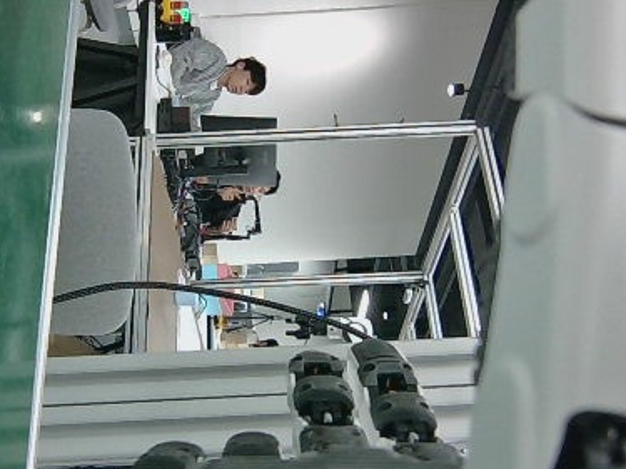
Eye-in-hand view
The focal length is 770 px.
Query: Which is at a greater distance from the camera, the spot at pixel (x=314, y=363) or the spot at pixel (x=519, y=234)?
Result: The spot at pixel (x=314, y=363)
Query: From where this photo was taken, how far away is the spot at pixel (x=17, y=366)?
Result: 11.7 in
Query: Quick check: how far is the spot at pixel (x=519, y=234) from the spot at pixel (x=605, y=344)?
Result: 0.5 in
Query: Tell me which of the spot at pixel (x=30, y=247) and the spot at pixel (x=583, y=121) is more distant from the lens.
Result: The spot at pixel (x=30, y=247)
